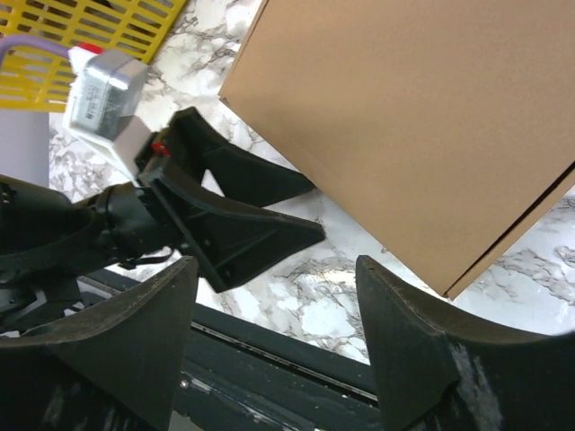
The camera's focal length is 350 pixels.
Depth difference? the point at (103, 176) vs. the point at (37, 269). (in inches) 13.2 in behind.
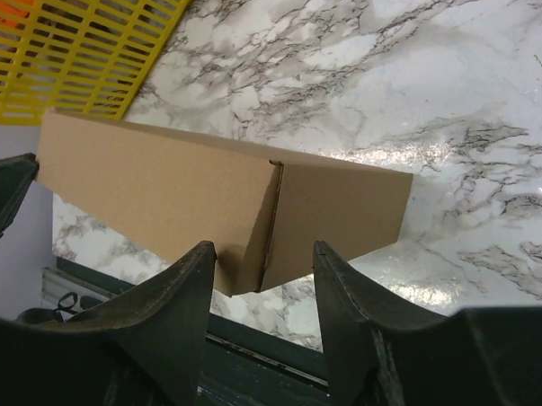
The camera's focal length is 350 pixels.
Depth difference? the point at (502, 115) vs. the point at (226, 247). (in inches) 3.9 in behind.
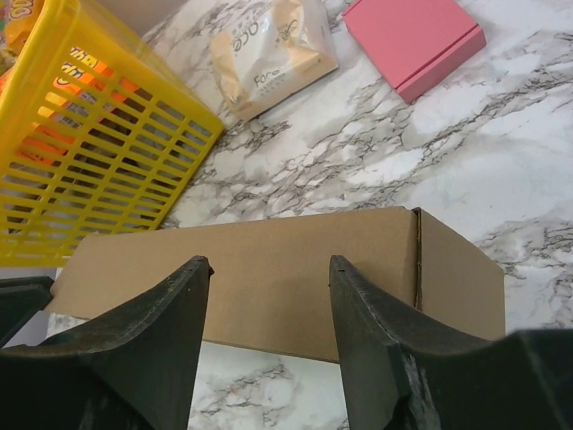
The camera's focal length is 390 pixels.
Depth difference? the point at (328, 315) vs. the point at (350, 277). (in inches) 1.1 in behind.
